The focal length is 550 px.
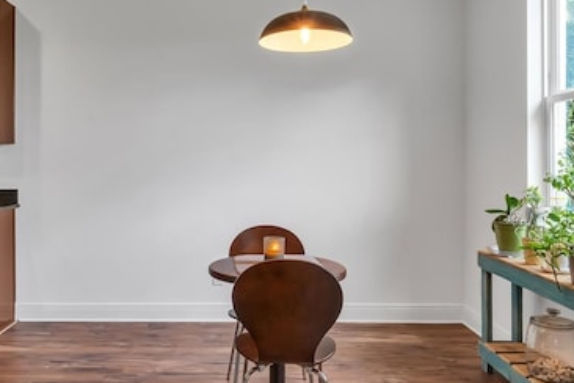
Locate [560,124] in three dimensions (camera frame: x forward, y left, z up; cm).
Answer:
(326, -154, 39)

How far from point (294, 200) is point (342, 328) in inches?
39.1

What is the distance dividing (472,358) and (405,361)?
44 centimetres

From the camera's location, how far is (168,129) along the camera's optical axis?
408 cm

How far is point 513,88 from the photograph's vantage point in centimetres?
353

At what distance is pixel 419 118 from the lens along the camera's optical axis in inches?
167

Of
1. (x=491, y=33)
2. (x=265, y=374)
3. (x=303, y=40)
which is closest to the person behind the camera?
(x=303, y=40)

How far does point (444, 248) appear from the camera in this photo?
4315mm

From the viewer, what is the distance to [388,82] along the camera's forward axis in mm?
4193

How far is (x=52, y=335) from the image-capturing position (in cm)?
375

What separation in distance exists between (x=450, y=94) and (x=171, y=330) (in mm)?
2708

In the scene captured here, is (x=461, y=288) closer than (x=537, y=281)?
No

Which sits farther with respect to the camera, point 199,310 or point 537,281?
point 199,310

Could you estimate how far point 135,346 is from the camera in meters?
3.59

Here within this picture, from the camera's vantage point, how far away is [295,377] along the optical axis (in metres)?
3.17

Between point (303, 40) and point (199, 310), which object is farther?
point (199, 310)

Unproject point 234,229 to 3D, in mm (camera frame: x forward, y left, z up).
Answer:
(4162, 408, -288)

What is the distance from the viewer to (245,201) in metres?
4.17

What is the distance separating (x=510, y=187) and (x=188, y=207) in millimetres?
2215

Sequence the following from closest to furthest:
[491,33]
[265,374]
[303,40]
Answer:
[303,40] < [265,374] < [491,33]

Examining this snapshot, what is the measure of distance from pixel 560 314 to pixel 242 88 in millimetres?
2492

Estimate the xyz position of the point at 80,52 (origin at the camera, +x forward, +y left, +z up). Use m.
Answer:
(3.99, 1.58, 1.06)

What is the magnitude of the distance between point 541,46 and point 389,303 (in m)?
2.09
